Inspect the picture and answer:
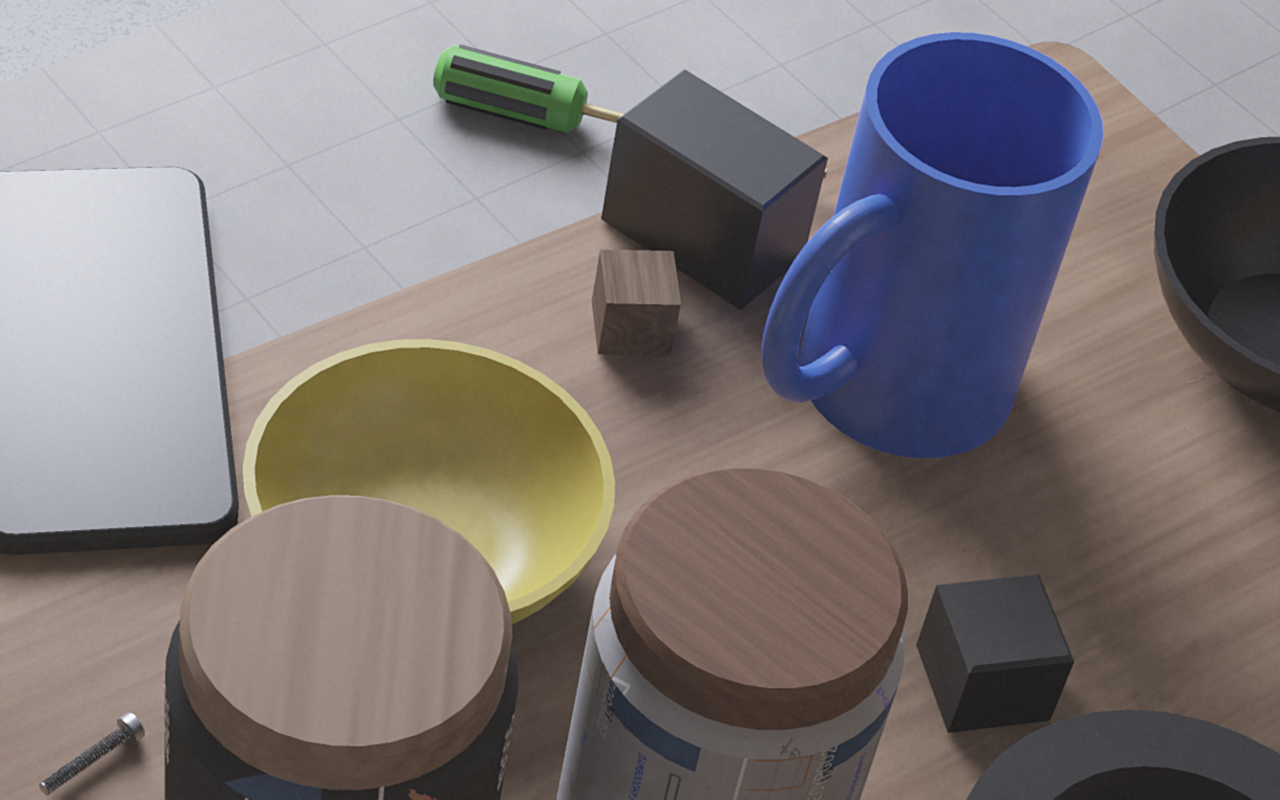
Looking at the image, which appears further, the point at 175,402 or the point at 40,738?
the point at 175,402

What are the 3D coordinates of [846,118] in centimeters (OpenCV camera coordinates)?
(6.8, -9.2, 89.2)

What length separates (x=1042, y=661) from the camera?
71.2 cm

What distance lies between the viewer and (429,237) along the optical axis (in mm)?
830

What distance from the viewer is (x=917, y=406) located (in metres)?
0.778

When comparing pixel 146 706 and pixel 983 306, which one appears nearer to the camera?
pixel 146 706

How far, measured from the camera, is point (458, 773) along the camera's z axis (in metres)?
0.578

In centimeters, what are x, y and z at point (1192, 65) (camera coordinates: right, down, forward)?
(19.0, -11.5, 93.4)

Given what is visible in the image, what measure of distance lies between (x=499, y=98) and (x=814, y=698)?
31.9 centimetres

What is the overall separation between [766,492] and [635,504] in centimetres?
14.3

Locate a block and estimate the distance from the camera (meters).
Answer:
(635, 302), 0.791 meters

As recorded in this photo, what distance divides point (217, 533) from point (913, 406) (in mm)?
200

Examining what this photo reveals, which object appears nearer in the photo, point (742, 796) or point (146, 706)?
point (742, 796)

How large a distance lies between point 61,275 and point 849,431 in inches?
9.18

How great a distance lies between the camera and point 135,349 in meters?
0.772

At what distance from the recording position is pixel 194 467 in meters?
0.746

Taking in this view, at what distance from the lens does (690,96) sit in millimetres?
822

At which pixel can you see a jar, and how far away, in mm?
(340, 661), 571 mm

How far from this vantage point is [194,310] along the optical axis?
0.785 m
